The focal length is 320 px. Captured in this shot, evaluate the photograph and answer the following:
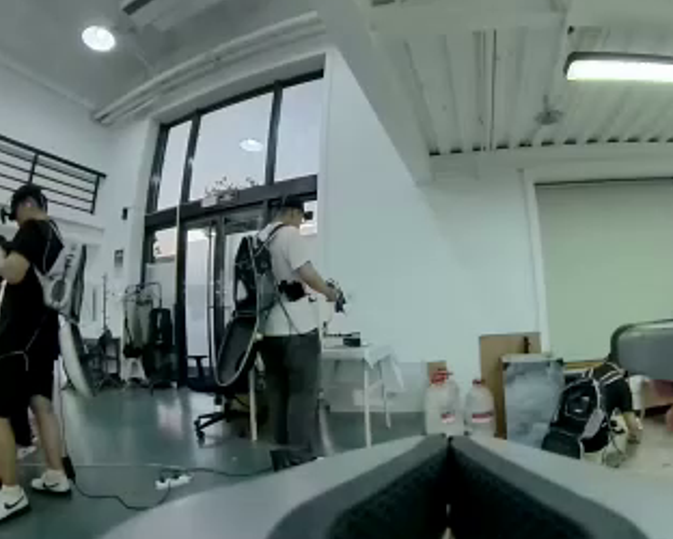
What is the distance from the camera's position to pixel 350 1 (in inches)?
52.23

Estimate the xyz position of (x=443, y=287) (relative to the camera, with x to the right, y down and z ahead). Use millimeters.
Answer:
(1098, 194, 3274)

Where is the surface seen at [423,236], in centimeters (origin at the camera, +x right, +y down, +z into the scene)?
(92.1, -36.7, 341.6)

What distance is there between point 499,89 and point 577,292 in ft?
7.32

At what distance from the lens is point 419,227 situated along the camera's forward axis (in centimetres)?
344.5

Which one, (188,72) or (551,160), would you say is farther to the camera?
(188,72)

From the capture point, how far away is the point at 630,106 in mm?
1944

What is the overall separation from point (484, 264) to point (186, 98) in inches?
215.16

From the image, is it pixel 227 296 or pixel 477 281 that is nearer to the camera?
pixel 477 281

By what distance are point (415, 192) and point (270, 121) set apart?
9.144ft

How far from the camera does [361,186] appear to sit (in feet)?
12.38

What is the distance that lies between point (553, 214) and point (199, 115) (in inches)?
234.86

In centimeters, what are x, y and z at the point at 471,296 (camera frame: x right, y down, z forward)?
(136.7, 28.3, 314.6)

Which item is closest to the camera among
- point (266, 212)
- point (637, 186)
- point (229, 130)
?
point (637, 186)

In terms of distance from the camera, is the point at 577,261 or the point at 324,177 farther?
the point at 324,177

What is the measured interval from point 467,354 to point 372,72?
2712mm

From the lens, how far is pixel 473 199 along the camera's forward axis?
10.625 feet

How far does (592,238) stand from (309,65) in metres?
4.61

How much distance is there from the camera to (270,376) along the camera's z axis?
2.25 m

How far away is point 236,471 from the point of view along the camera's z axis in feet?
6.99

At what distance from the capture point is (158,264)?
18.290ft

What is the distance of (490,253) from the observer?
3.10m

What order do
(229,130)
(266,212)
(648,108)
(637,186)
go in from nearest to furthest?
(648,108)
(637,186)
(266,212)
(229,130)
